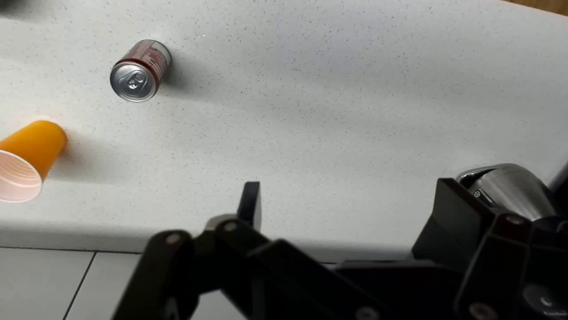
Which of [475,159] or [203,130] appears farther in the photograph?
[475,159]

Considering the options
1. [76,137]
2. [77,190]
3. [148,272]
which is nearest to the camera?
[148,272]

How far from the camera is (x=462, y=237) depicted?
0.448 ft

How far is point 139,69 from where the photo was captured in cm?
40.2

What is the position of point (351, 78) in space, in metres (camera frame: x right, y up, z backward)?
(0.106, 0.135, -0.534)

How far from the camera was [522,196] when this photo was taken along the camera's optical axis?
610mm

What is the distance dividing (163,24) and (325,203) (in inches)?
17.61

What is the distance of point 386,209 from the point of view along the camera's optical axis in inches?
28.25

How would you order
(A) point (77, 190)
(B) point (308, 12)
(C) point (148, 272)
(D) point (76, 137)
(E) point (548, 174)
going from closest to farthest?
1. (C) point (148, 272)
2. (B) point (308, 12)
3. (D) point (76, 137)
4. (A) point (77, 190)
5. (E) point (548, 174)

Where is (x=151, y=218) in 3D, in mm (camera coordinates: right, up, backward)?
(-280, -120, -674)

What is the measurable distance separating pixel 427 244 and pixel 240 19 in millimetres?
628

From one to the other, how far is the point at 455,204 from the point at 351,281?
3.07 inches

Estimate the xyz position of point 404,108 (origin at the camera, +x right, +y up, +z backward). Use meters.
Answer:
(0.209, 0.092, -0.574)

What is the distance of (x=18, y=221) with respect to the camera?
65.1cm

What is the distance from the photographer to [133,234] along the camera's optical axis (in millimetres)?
697

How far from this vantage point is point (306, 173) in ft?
2.099

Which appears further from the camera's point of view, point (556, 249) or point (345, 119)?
point (345, 119)

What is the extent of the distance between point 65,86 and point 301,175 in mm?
420

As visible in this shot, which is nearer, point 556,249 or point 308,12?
point 556,249

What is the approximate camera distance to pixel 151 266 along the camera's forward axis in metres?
0.095

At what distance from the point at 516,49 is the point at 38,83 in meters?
0.755

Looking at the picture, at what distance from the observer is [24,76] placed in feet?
1.605

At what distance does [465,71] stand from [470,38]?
0.180ft
